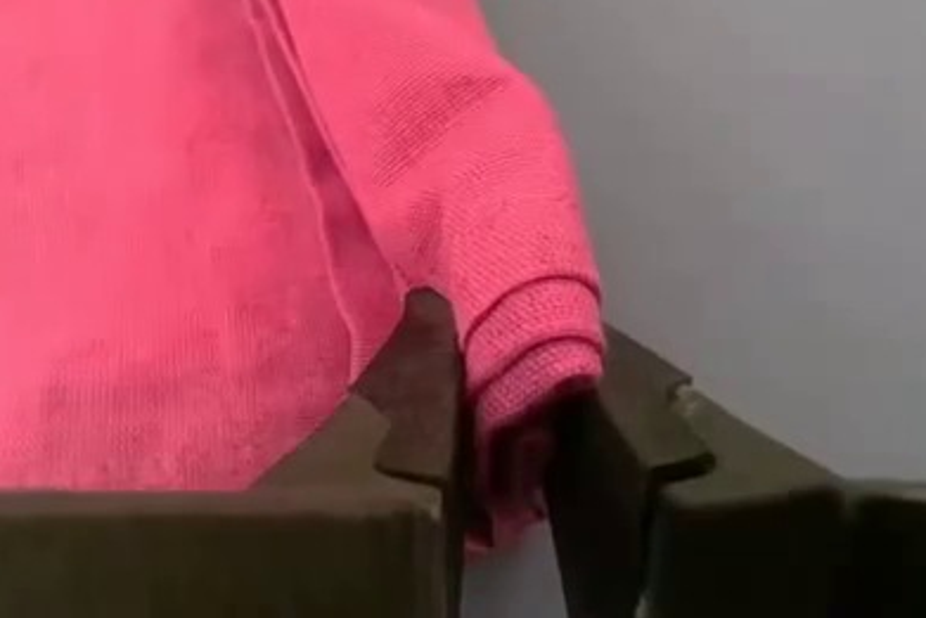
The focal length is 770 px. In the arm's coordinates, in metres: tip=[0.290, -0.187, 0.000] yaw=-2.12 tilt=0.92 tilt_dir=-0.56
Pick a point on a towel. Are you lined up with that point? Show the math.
Towel: pixel (55, 245)
Spot straight below the gripper: (487, 338)
Error right in the image ≈ -0.073 m
Error up in the image ≈ 0.024 m
Image right, in the arm's axes = (cos(yaw), sin(yaw)) = (cos(-2.12), sin(-2.12)) = (-0.522, -0.853)
Image up, in the arm's axes = (-sin(yaw), cos(yaw)) = (0.853, -0.522)
Move = error right · image right + error up · image up = -0.073 · (-0.522, -0.853) + 0.024 · (0.853, -0.522) = (0.059, 0.050) m
New position = tip + move = (0.290, -0.187) + (0.059, 0.050) = (0.349, -0.137) m
Length of the move = √(0.059² + 0.050²) = 0.077 m
Lined up (within 0.02 m)? 0.077 ≥ 0.02, so no
